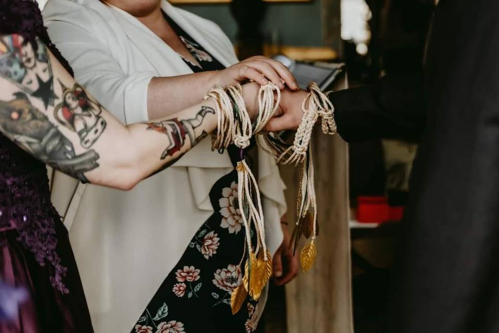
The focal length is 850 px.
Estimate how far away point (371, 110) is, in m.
1.864
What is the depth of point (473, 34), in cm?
145.5
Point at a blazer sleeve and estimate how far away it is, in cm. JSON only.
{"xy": [102, 72], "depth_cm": 179.4}
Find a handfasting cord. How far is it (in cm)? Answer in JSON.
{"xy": [284, 154], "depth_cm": 186.6}
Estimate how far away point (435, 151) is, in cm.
150.5
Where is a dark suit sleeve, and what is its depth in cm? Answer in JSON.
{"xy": [381, 109], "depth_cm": 185.5}
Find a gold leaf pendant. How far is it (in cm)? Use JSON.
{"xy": [259, 274], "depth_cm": 182.8}
